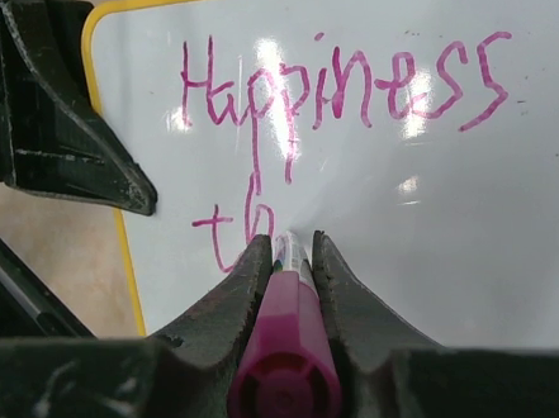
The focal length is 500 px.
Question: What depth would a depth sensor at the camera report for the point at [29, 33] (cm)?
Answer: About 24.6 cm

Question: Can you tell how far the point at [162, 23] is from the camera (cm)?
Answer: About 22.5 cm

Question: In the actual world, the point at [557, 327] is how far from the point at [29, 33] (cm)?
Answer: About 26.7 cm

Question: How far back is the point at [557, 327] relative to the point at [524, 25], as seen by the camera (cm)?
Answer: About 2.4 cm

Question: I wonder if the point at [134, 170] is further away from the camera than the point at [309, 75].
Answer: Yes

Question: Estimate the distance that separates the point at [524, 25] and the point at [162, 23]. Measure in cm.
Answer: About 15.4 cm

